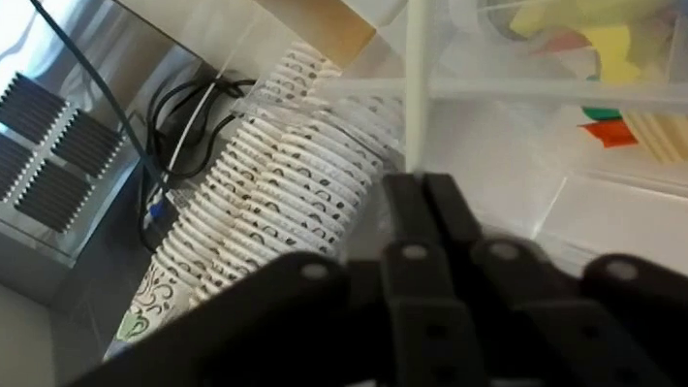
Prompt: Could you check if the spot at <130, 59> is closer to the camera than 90 centimetres? Write 1 for yes and 0 for no.
Response: 0

Prompt: Which is at a greater distance from the camera, the spot at <81, 281> or the spot at <77, 77>?
Response: the spot at <81, 281>

Prompt: Which has the lower depth value, the spot at <353, 132> or the spot at <238, 104>?
Response: the spot at <353, 132>

Prompt: The spot at <77, 77> from the spot at <81, 281>, distance?
Response: 47.5 centimetres

